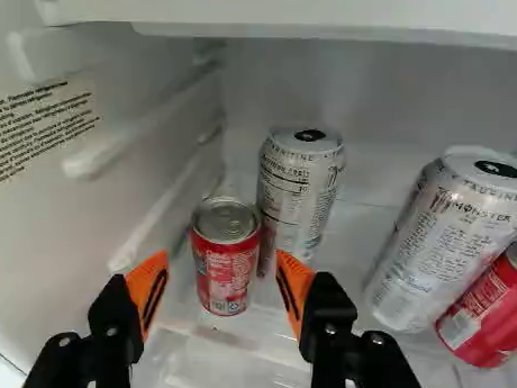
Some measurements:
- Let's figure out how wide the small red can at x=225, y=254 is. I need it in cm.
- 5.2 centimeters
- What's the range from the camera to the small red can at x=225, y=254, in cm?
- 20.2 centimeters
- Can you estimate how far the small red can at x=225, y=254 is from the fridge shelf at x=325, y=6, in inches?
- 6.1 inches
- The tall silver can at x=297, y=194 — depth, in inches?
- 7.9 inches
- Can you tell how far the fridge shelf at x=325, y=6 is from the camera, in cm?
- 8.8 centimeters
